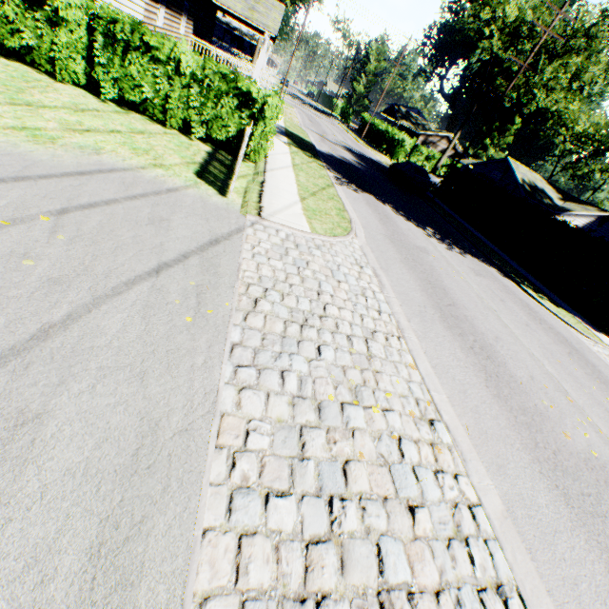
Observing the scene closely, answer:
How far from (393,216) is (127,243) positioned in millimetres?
11877

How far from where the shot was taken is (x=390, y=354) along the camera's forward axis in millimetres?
5211

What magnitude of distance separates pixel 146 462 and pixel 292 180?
10.3 metres

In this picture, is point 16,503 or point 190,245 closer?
point 16,503

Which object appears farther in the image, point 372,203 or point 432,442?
point 372,203

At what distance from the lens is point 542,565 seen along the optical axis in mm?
3354

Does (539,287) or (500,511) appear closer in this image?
(500,511)

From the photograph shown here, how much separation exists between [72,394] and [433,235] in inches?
583

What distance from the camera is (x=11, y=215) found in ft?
13.3

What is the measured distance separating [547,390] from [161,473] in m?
7.87

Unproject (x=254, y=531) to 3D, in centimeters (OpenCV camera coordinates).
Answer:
(-41, 185, 249)

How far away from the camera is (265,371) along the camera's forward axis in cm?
381

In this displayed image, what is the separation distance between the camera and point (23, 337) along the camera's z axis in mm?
2920

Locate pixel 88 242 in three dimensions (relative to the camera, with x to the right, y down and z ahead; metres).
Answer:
(-3.05, -0.88, 4.29)

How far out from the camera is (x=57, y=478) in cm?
225

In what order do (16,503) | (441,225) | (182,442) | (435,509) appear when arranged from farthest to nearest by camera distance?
(441,225) > (435,509) > (182,442) > (16,503)

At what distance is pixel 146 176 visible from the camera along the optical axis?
6586 mm

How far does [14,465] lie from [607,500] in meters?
7.49

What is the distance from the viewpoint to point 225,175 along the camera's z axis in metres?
8.71

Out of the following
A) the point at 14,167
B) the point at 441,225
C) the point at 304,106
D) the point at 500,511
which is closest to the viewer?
the point at 500,511

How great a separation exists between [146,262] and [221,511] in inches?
136

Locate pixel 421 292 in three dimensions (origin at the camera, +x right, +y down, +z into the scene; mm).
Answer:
(3092, -316, 8078)

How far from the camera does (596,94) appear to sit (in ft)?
190
